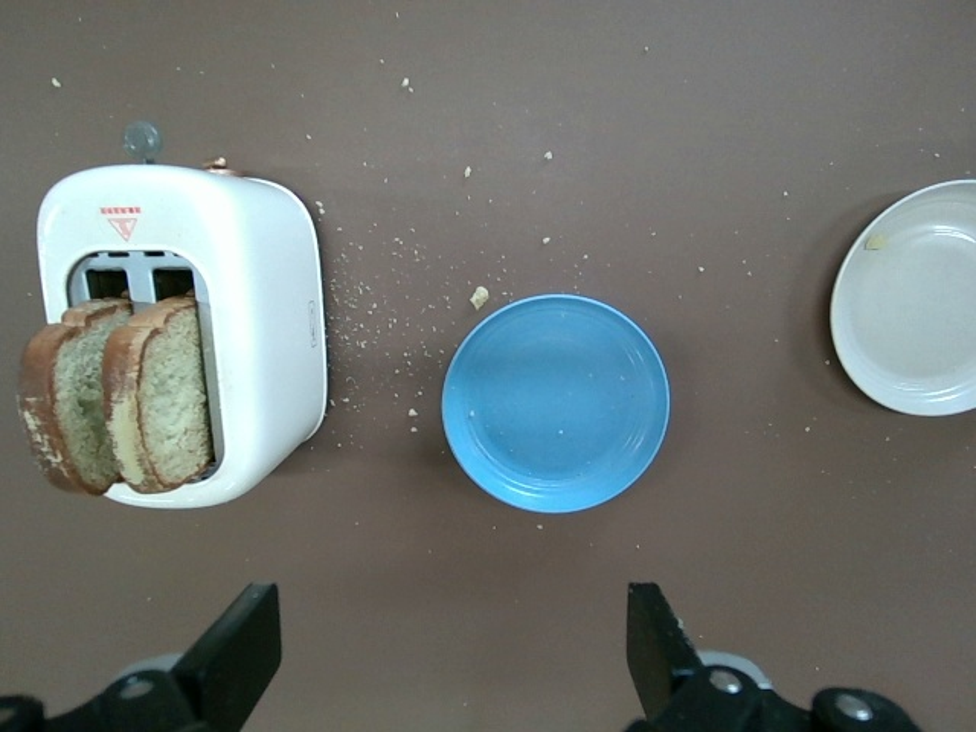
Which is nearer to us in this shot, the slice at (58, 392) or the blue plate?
The slice
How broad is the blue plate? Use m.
0.197 m
